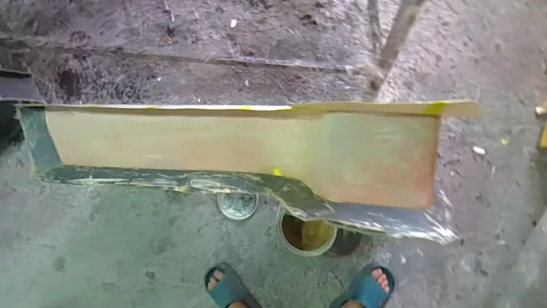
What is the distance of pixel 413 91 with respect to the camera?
0.887 meters

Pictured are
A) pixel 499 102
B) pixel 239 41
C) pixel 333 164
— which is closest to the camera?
pixel 333 164

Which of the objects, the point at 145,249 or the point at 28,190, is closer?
the point at 145,249

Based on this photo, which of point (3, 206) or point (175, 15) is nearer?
point (175, 15)

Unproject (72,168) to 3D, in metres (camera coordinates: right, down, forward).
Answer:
(-0.456, 0.032, 0.654)

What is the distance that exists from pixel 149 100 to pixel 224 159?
0.647 meters

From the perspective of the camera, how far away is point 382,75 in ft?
2.551

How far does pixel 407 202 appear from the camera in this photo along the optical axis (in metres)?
0.388

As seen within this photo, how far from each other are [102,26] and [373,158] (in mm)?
1211

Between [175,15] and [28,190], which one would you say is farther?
[28,190]

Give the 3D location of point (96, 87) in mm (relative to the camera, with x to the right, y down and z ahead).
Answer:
(-706, -265, 1149)

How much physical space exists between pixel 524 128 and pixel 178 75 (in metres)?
1.110

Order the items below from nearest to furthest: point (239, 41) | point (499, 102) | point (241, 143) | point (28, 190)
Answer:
1. point (241, 143)
2. point (499, 102)
3. point (239, 41)
4. point (28, 190)

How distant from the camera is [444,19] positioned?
0.847 m

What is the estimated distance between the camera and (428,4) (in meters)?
0.857

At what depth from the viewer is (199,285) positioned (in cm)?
108.7

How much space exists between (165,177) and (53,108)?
313mm

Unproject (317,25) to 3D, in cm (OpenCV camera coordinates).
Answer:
(14.2, -41.6, 93.6)

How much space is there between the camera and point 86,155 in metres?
0.650

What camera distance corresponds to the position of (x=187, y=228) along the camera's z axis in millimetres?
1083

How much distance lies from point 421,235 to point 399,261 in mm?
651

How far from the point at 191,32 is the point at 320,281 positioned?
98.8 centimetres

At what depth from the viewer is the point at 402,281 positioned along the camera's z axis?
93.1cm
